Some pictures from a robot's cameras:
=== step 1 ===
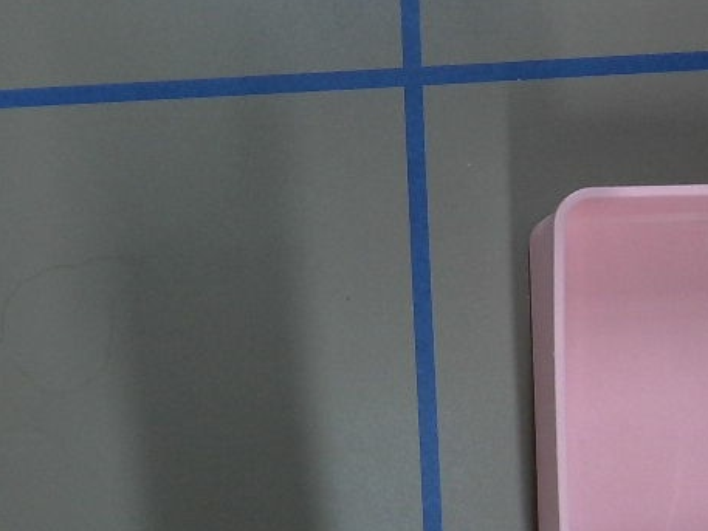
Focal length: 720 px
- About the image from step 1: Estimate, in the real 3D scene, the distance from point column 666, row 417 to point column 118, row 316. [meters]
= 0.295
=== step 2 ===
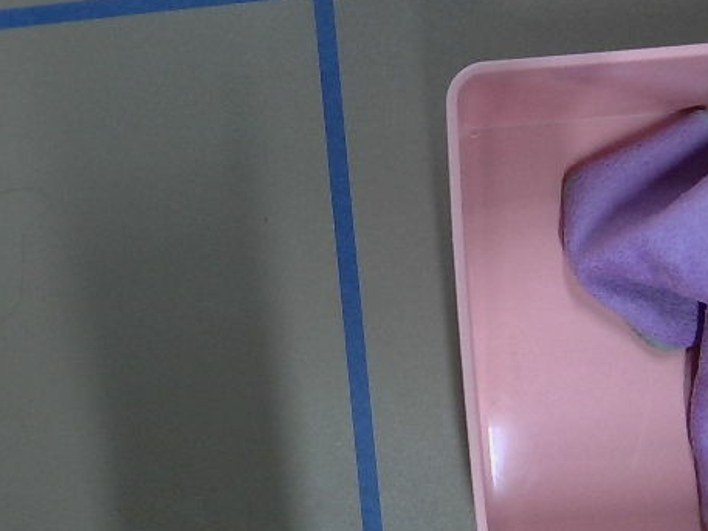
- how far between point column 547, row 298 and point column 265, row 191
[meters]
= 0.154
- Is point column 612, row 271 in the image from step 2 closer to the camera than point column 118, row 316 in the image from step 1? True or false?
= True.
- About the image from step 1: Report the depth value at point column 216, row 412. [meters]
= 0.390
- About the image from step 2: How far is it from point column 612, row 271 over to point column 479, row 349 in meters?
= 0.077
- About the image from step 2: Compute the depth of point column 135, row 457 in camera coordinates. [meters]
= 0.380
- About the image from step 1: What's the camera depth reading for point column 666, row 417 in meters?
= 0.372
